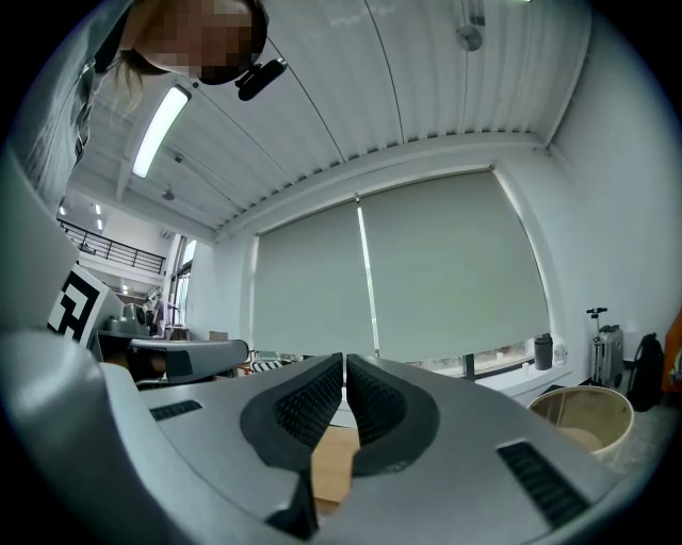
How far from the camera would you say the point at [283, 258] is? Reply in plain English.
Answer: I'd estimate 222 cm.
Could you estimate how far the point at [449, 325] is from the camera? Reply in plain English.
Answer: That's 132 cm.
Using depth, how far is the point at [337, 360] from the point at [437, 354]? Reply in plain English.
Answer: roughly 165 cm
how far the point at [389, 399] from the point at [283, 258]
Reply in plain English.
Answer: It comes to 236 cm.
